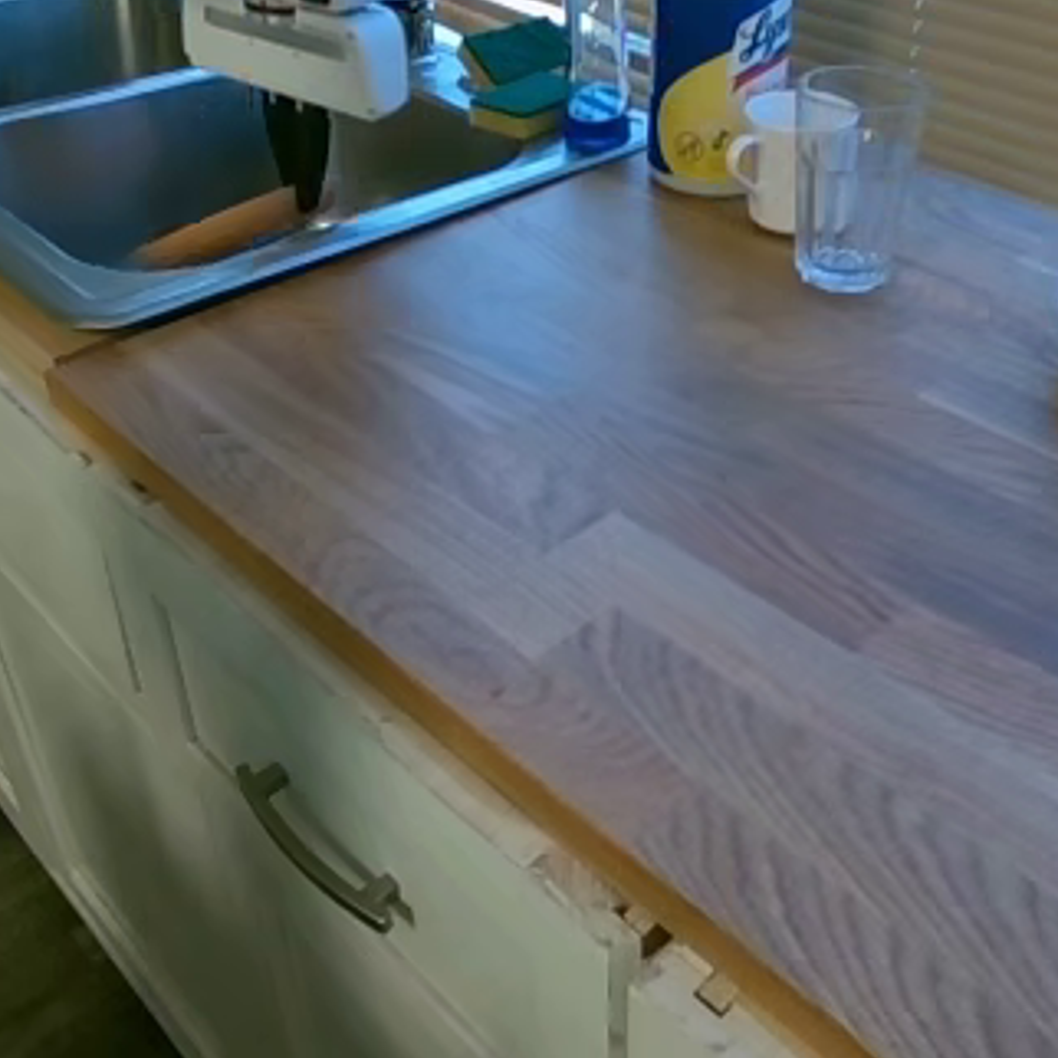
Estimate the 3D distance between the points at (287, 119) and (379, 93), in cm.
11.0
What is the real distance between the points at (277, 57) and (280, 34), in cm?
1.7
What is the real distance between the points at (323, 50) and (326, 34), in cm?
1.3
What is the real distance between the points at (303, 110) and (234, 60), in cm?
6.8
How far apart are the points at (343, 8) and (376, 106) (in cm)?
7.2
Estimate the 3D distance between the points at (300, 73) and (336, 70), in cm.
3.9
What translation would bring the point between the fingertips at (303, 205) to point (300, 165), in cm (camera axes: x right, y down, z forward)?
0.6, -2.6, -3.3
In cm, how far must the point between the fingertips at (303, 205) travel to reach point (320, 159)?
4.4
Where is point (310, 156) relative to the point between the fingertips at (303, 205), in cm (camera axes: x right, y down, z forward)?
1.4, -3.3, -3.6
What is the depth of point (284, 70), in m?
0.952
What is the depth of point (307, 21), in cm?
90.8
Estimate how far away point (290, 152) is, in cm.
99.9
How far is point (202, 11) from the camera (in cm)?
97.7
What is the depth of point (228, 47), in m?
0.977
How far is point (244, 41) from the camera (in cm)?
96.3
